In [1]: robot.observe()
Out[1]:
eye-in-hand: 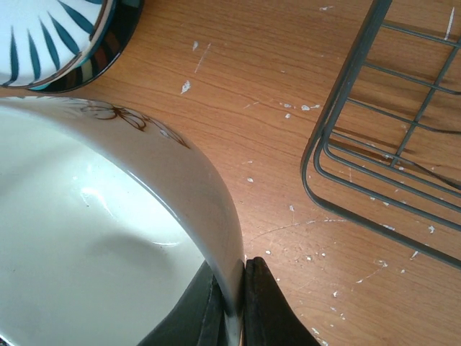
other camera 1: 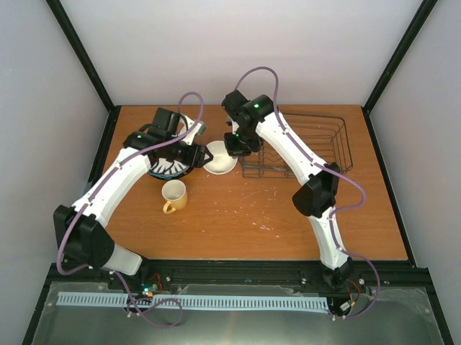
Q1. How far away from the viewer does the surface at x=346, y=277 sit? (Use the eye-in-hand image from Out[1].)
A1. The depth is 28.2 centimetres.

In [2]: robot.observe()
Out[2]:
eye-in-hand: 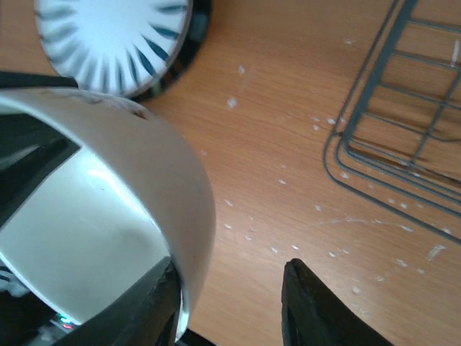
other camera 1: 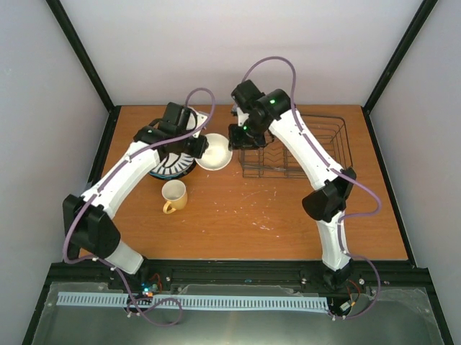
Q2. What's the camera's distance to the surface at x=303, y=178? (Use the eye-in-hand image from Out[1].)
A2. Depth: 26.2 centimetres.

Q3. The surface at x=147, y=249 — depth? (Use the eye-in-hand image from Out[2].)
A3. The camera is 16.3 centimetres from the surface at x=147, y=249.

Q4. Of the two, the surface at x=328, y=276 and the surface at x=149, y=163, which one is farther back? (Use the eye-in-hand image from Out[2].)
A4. The surface at x=328, y=276 sits farther back.

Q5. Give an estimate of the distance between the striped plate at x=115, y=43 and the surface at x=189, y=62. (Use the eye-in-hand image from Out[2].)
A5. Around 8.7 centimetres, point to point.

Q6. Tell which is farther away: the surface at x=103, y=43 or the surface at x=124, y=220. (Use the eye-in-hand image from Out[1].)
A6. Looks like the surface at x=103, y=43.

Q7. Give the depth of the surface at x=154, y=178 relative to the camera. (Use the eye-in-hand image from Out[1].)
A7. Its depth is about 6.4 centimetres.

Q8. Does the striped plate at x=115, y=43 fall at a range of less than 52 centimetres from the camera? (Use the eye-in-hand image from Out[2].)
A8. Yes.

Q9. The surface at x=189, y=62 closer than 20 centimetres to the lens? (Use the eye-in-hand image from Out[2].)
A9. No.

